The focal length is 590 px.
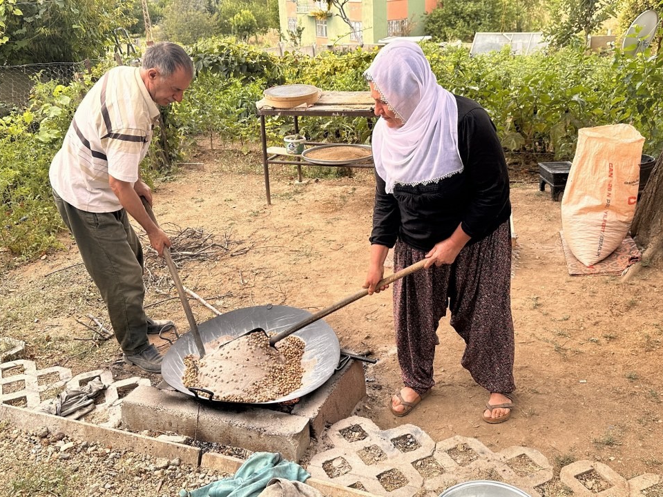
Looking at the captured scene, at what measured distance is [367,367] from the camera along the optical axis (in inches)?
129

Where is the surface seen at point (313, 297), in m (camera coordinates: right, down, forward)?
(-0.12, 0.34, 4.10)

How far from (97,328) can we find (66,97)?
3.23 m

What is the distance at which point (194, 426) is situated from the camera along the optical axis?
8.61 ft

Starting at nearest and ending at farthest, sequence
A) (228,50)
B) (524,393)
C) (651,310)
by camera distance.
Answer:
(524,393)
(651,310)
(228,50)

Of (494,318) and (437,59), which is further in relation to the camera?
(437,59)

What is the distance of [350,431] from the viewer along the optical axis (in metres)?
2.63

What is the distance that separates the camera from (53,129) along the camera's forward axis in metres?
5.82

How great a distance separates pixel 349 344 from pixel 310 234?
1856mm

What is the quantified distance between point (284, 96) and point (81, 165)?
276cm

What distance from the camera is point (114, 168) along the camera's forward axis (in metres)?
2.70

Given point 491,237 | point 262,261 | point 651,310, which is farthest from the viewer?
point 262,261

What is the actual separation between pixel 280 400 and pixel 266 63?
709cm

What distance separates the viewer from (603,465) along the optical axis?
7.67 feet

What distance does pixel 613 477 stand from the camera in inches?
89.7

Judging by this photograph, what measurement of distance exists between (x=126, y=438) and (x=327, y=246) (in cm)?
265

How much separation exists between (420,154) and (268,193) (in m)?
3.91

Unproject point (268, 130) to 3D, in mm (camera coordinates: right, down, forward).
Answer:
(-815, -1542, 7652)

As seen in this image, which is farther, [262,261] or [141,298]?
[262,261]

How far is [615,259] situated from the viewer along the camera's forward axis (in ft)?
13.5

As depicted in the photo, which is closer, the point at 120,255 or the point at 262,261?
the point at 120,255

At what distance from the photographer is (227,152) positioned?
799cm

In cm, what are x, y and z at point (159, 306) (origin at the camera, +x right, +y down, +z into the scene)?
(-121, 41, 413)
